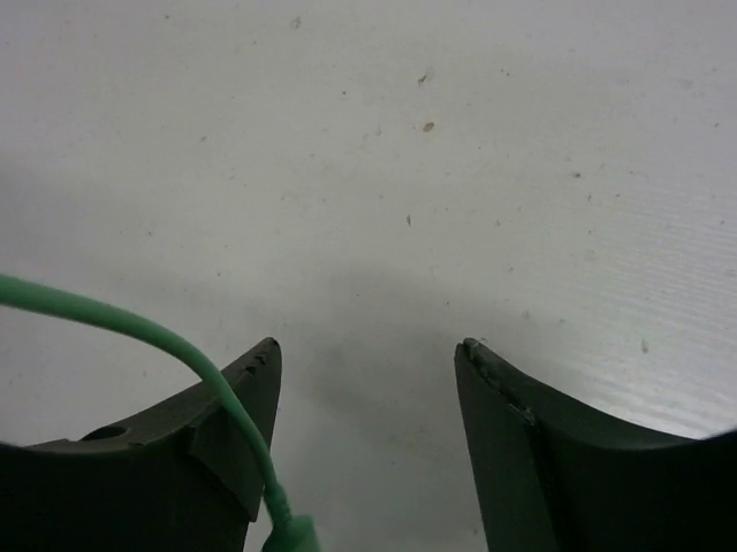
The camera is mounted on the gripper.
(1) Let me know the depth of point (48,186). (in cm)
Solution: Depth: 28 centimetres.
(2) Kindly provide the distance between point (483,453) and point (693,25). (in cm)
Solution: ~20 centimetres
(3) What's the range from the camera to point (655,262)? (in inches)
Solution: Roughly 7 inches.
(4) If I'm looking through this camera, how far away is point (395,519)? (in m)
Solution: Point (395,519) sits about 0.18 metres away.
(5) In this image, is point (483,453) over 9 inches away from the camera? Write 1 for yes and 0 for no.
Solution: 0
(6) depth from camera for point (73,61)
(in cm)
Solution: I'd say 31 centimetres.
